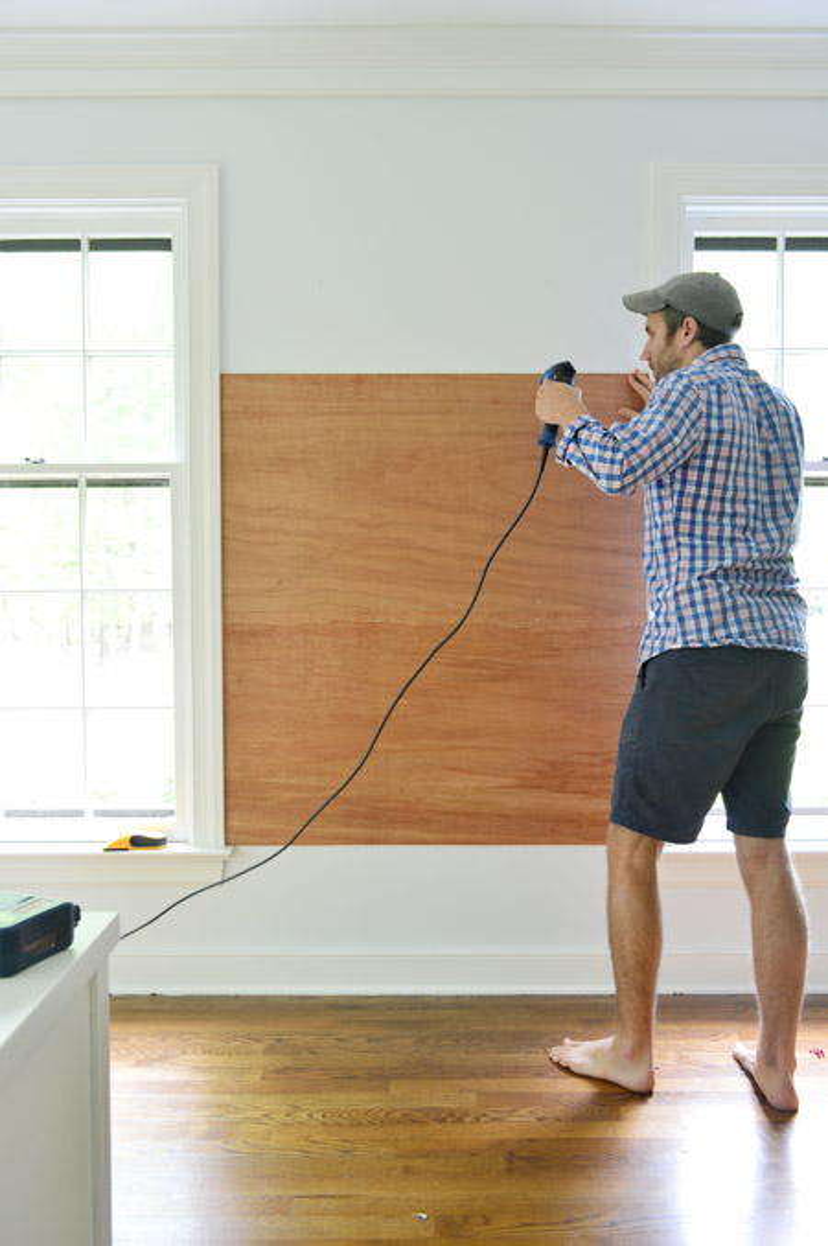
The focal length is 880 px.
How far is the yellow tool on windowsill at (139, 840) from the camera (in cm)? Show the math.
Opposite edges: (103, 847), (168, 844)
Real size ≈ 18.7 cm
Size in the image = √((168 - 103)² + (847 - 844)²) = 65 px
Distance = focal length × real size / size in the image = 880 × 18.7 / 65 = 253.2 cm
